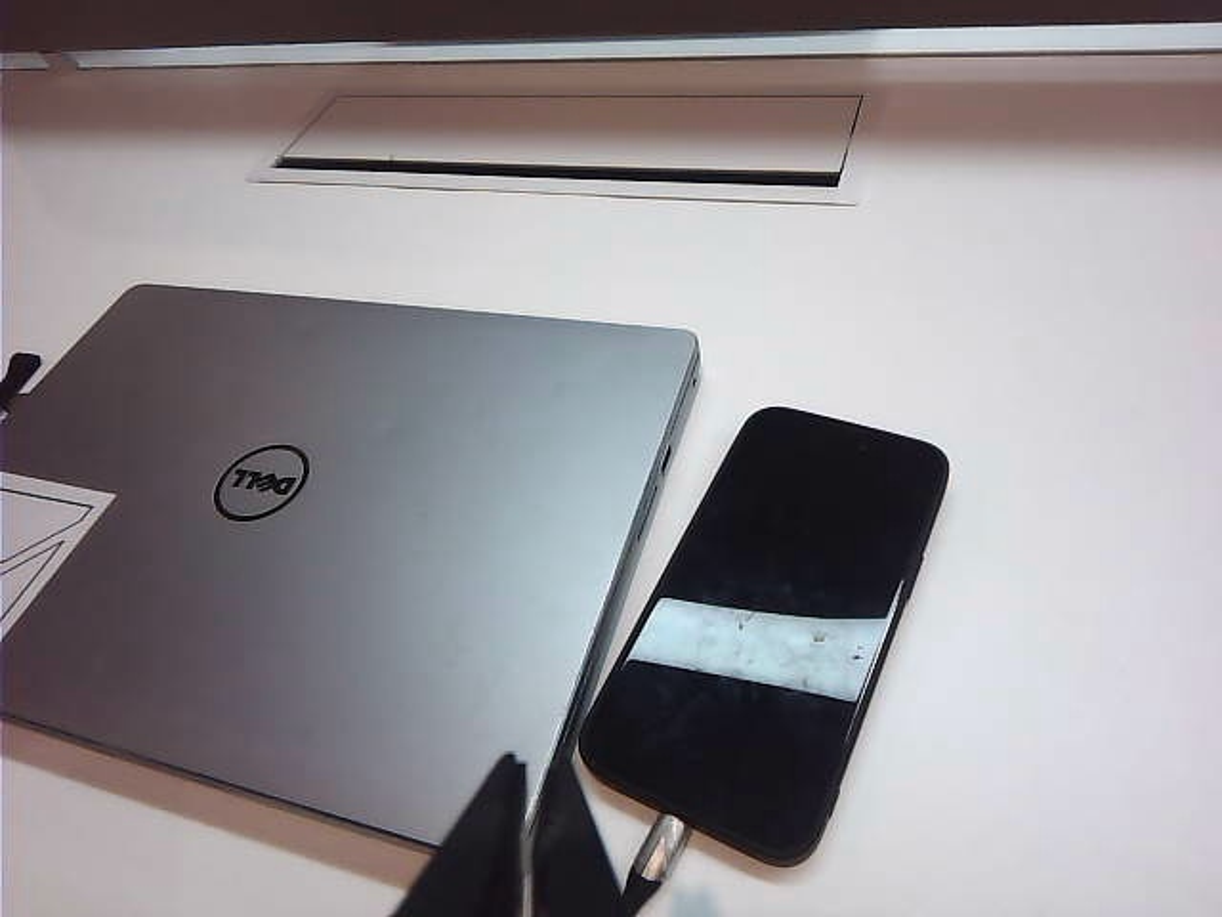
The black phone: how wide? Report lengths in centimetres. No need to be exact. 8 cm
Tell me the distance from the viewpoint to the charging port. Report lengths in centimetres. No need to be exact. 27 cm
